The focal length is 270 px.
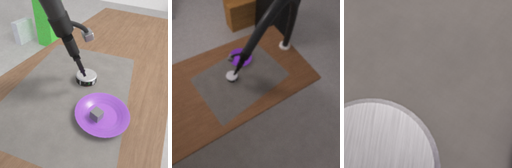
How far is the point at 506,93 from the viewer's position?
0.21m

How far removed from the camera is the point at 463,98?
0.681ft

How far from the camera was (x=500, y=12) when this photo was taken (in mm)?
236

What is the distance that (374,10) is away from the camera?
227mm

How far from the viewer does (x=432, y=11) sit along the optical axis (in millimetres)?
231

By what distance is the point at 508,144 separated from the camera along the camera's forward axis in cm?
19.9
